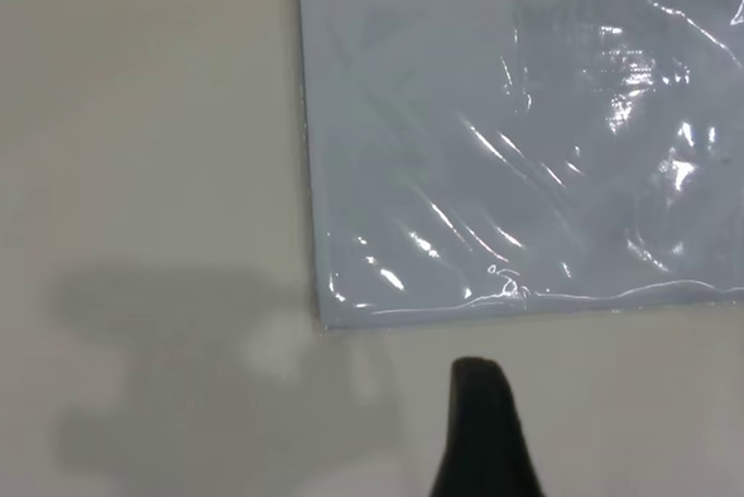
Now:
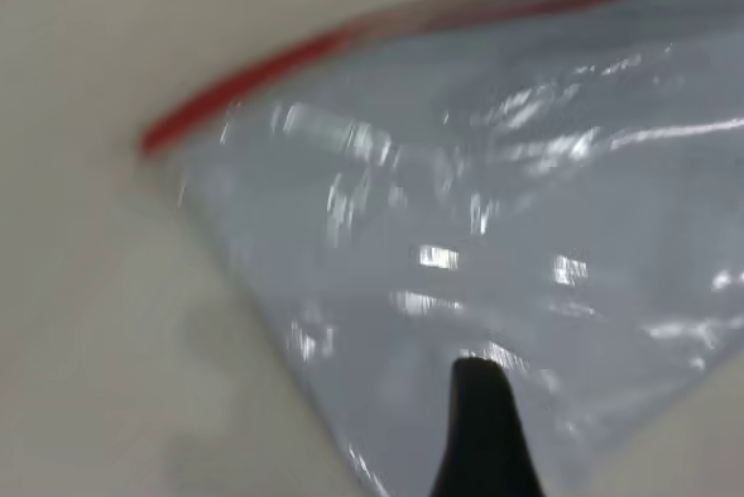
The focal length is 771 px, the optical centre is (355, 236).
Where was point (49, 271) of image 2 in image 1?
[87, 129]
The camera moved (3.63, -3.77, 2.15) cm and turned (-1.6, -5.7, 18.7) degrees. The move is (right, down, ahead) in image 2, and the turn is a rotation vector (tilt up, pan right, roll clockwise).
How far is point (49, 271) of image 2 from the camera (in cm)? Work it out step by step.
In image 1: (87, 129)
Lens distortion: small
Without the rotation = (87, 129) rotated by (1.6, 5.7, -18.7) degrees = (146, 188)
Shift in x = 146 − 49 = 97 px
Pixels from centre = 146 − 355 = -209 px
Depth = (focal length × move right − pixels from centre × move ahead) / shift = (771 × 3.63 − (-209) × 2.15) / 97 = (2798.73 − (-449.35)) / 97 = 3248.08 / 97 = 33.5 cm
